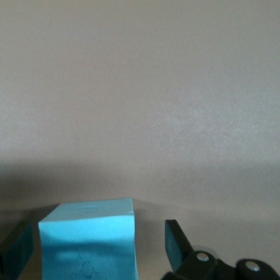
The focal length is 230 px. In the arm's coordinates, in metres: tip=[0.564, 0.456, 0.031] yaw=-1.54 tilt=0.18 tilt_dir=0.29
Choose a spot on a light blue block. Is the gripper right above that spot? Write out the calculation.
Light blue block: at (87, 239)
Where the gripper would land: (99, 222)
Offset right in the picture ≈ -0.004 m
Offset up in the picture ≈ -0.001 m
Picture right, in the arm's axes = (cos(yaw), sin(yaw)) = (cos(-1.54), sin(-1.54)) = (0.031, -1.000)
Picture up, in the arm's axes = (-sin(yaw), cos(yaw)) = (1.000, 0.031)
Move = offset right × picture right + offset up × picture up = -0.004 × (0.031, -1.000) + (-0.001) × (1.000, 0.031) = (-0.001, 0.004) m
Goal = tip + move = (0.564, 0.456) + (-0.001, 0.004) = (0.563, 0.460) m
Length of the move = √((-0.001)² + 0.004²) = 0.004 m
Lined up (within 0.02 m)? 0.004 < 0.02, so yes
